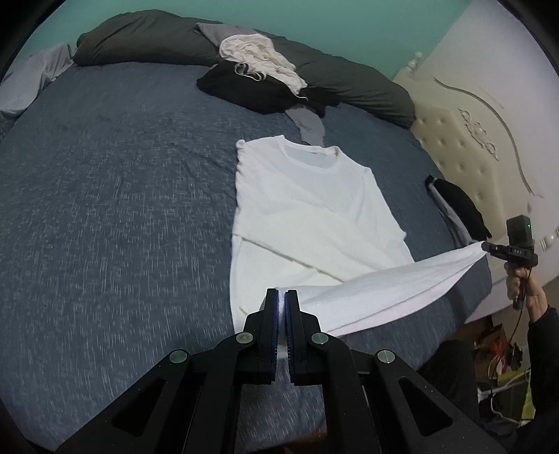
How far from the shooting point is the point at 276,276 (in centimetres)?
32.4

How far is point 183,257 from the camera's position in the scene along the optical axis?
27.4 cm

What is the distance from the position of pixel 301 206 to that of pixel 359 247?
0.482ft

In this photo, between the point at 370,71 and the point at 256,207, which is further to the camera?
the point at 370,71

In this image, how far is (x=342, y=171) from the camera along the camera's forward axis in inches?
20.20

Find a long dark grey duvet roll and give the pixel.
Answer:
(146, 38)

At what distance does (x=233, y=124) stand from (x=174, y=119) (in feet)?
0.471

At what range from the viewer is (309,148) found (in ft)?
1.666

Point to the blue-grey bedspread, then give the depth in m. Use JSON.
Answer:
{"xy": [122, 209], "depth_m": 0.258}

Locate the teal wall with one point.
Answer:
(314, 21)

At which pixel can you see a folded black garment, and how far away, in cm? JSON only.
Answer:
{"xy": [458, 206], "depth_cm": 62.4}

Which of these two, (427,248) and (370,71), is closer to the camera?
(427,248)

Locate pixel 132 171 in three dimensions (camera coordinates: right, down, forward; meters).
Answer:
(-0.252, -0.114, 0.293)

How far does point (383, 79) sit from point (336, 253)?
111.9 cm

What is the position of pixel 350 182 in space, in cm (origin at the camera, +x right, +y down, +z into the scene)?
(17.7, -13.8, 50.4)

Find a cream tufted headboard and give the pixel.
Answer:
[464, 139]

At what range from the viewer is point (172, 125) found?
14.97 inches

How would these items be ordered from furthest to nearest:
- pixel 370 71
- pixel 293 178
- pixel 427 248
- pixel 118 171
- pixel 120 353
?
pixel 370 71 > pixel 427 248 > pixel 293 178 > pixel 118 171 > pixel 120 353

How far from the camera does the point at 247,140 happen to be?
444 mm

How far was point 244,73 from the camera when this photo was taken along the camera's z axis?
1.706ft

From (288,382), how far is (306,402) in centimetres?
4.3

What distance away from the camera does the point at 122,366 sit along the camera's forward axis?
0.168 metres
